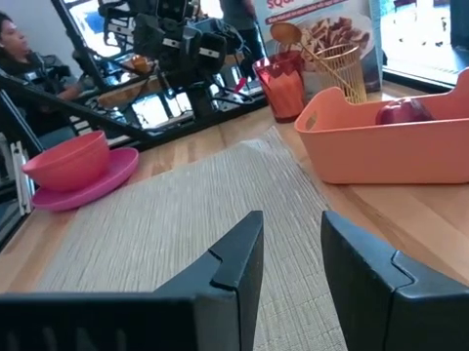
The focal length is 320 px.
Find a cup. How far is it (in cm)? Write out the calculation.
Position in the image: (277, 68)
Edge pixels: (264, 94), (302, 80)
Size in the image = √((302 − 264)² + (94 − 80)²) = 40 px
Actual size ≈ 7.2 cm
Distance = focal length × actual size / size in the image = 320 × 7.2 / 40 = 57.6 cm
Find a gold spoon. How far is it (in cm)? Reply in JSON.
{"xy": [286, 33], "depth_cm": 57.0}
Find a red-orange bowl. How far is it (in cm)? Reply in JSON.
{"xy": [69, 166], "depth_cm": 51.7}
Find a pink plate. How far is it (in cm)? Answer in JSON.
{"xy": [50, 200], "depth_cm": 52.3}
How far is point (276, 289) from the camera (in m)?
0.270
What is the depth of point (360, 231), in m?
0.088
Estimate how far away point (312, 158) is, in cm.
36.3
